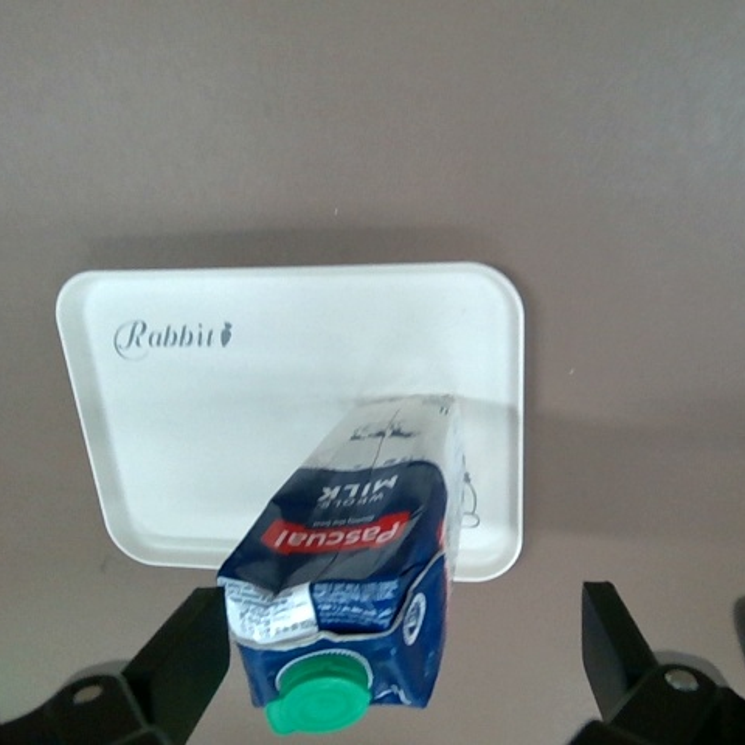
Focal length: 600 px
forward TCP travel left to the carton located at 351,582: 3.1 cm.
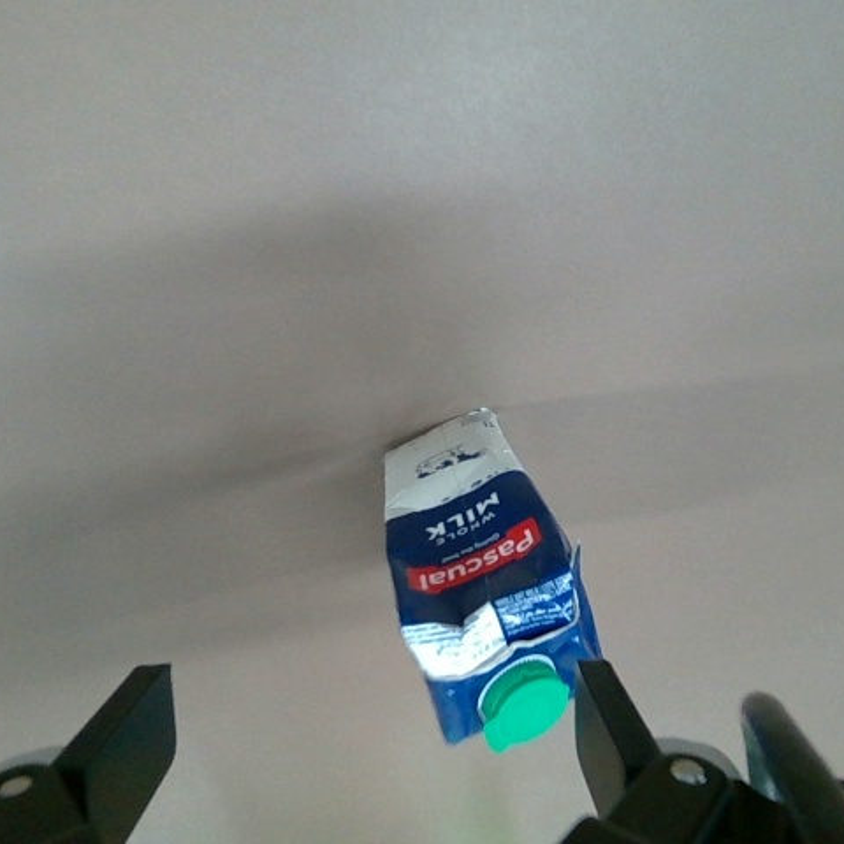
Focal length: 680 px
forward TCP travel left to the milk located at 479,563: 10.5 cm.
